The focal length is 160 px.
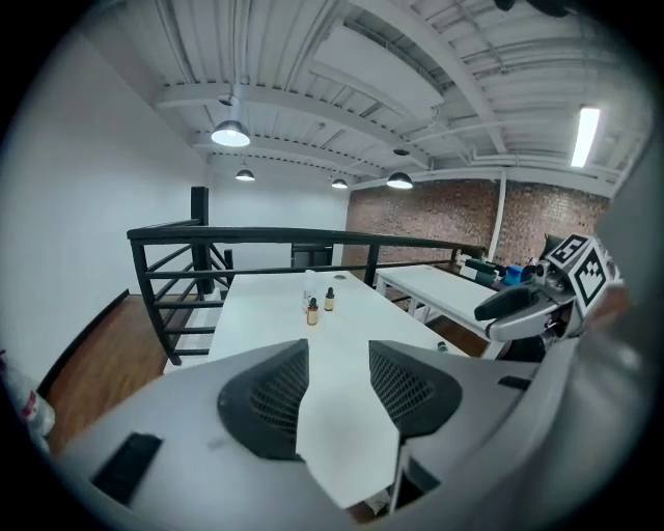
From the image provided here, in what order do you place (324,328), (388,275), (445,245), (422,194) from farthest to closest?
(422,194), (445,245), (388,275), (324,328)

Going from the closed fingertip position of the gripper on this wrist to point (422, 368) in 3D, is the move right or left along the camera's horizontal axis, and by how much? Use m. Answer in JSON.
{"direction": "right", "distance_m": 0.027}

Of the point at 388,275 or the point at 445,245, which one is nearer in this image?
the point at 388,275

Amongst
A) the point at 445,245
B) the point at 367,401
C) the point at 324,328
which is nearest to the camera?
the point at 367,401

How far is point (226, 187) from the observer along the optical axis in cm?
432.9

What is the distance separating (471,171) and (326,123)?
10.646 feet

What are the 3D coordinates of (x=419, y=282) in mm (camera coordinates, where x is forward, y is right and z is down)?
(861, 496, 132)

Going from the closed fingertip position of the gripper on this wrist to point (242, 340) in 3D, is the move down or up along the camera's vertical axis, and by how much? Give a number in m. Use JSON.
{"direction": "down", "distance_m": 0.143}

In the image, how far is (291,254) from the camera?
6.089 meters

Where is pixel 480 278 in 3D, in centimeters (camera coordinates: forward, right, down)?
(102.2, 120.1, 15.1)

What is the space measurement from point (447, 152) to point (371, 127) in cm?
198.8

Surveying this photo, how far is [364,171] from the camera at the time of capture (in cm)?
467.0

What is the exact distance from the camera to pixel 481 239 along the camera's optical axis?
2.568 meters

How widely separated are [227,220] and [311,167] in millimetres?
3620

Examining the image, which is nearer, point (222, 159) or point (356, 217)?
point (222, 159)

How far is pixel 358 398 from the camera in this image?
23.1 cm

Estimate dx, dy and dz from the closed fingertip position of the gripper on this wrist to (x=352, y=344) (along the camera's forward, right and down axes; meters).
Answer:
(0.263, 0.034, 0.164)

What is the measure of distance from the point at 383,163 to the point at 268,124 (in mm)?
3465

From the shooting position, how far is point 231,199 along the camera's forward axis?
4.517 metres

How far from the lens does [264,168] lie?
4.738 m

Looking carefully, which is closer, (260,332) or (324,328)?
(260,332)

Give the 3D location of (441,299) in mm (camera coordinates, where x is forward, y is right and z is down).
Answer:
(664, 510, 188)

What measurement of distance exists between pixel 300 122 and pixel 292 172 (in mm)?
2775

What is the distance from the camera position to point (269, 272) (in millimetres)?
786

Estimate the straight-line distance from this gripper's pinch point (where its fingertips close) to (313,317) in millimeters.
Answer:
336

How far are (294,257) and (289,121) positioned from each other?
484.1 cm

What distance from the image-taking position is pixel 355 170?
5.495m
